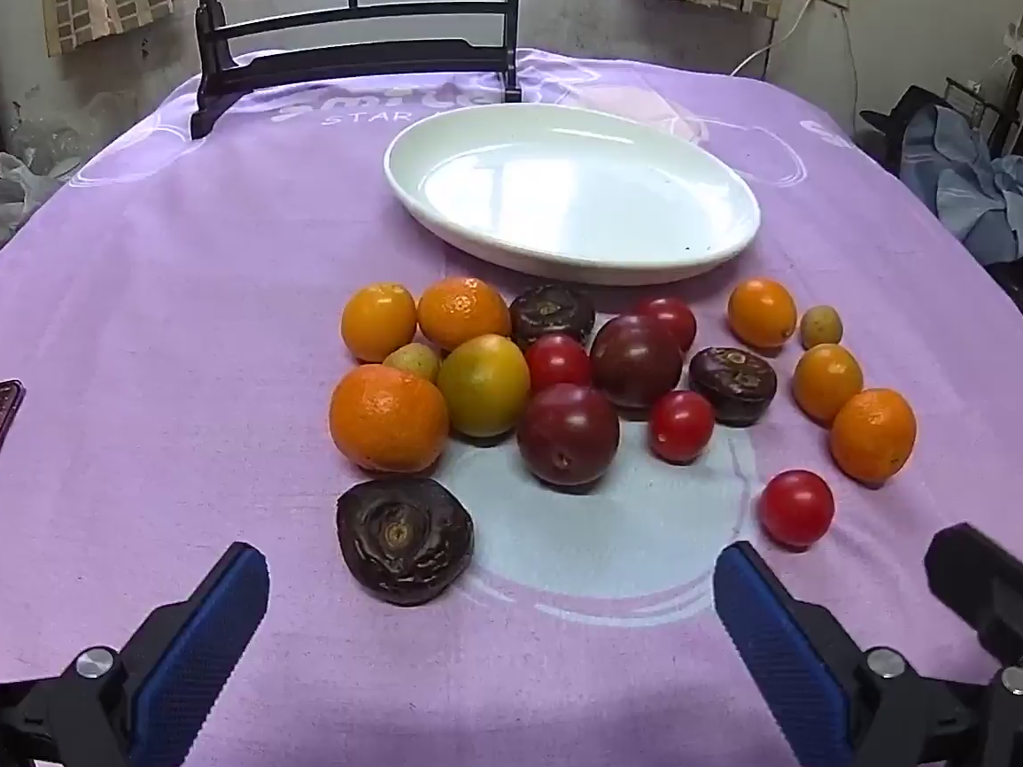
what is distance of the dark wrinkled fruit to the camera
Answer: That's 173mm.
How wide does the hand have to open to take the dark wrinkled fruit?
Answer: About 45mm.
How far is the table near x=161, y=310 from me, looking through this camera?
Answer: About 278mm.
